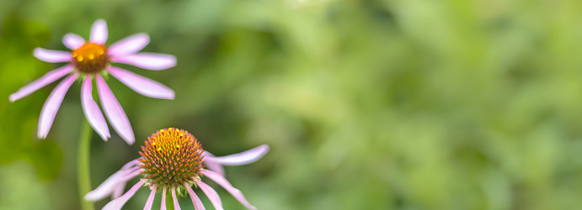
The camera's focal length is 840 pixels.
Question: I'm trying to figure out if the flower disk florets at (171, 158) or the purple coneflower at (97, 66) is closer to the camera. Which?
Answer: The flower disk florets.

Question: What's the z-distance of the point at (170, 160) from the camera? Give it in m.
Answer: 0.401m.

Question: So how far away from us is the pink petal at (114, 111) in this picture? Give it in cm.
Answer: 39.4cm.

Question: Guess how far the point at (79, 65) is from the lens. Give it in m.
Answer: 0.468m.

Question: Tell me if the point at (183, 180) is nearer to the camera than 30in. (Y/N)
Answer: Y.

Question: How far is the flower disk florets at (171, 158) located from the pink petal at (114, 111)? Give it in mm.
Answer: 35mm.

